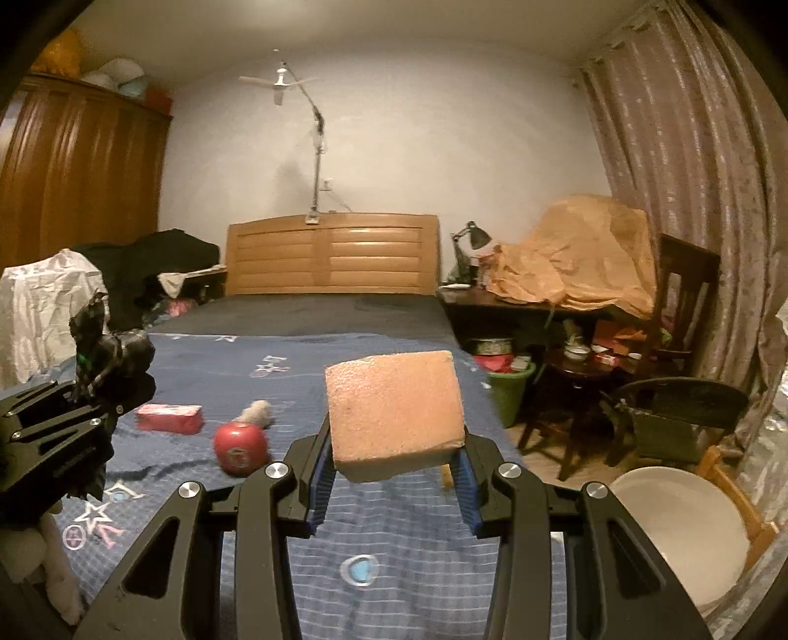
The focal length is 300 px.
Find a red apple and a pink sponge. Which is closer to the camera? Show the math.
Red apple: pixel (240, 446), depth: about 33.4 cm
Pink sponge: pixel (394, 409), depth: about 9.2 cm
Comparison: 9.2 < 33.4
Closer to the camera: pink sponge
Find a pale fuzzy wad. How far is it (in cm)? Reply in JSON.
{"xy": [255, 412], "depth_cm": 45.1}
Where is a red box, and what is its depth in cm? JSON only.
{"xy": [169, 417], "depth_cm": 39.5}
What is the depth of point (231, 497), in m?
0.068
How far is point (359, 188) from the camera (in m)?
1.813
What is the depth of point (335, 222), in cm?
184.4
